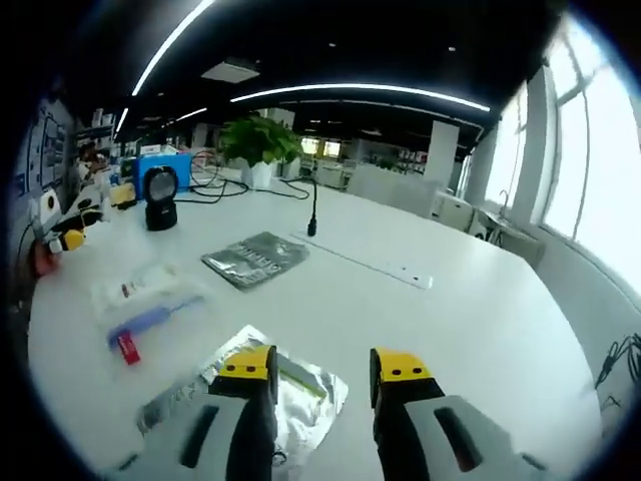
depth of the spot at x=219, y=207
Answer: 51.9 centimetres
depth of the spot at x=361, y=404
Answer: 13.8 centimetres
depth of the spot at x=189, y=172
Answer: 61.9 centimetres
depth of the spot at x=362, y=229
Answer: 53.6 centimetres
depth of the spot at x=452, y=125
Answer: 378.4 centimetres
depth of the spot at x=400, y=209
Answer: 87.9 centimetres
